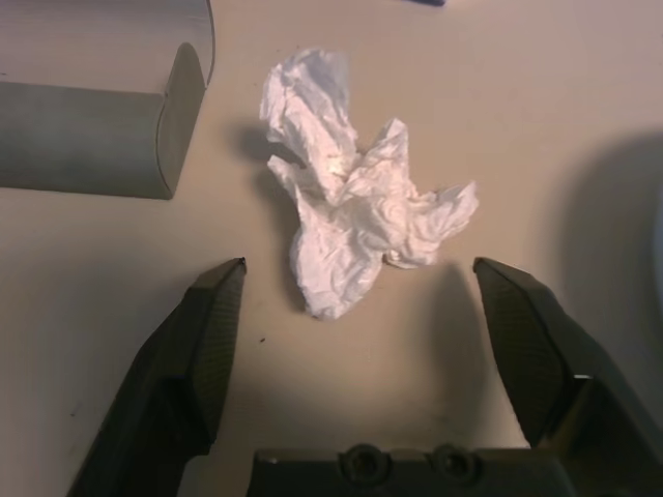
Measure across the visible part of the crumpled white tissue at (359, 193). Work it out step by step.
Actual span ≈ 7.4 cm
Opposite edges: (284, 61), (402, 268)
Span in the image = √((402 − 284)² + (268 − 61)²) = 238 px
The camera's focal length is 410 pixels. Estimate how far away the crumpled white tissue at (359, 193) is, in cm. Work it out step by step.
Depth = focal length × actual span ÷ span in the image = 410 × 7.4 ÷ 238 = 12.7 cm
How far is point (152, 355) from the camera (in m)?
0.081
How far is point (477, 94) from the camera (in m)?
0.184
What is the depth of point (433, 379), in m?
0.118
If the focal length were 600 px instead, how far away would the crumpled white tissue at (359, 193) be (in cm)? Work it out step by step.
Depth = focal length × actual span ÷ span in the image = 600 × 7.4 ÷ 238 = 18.7 cm
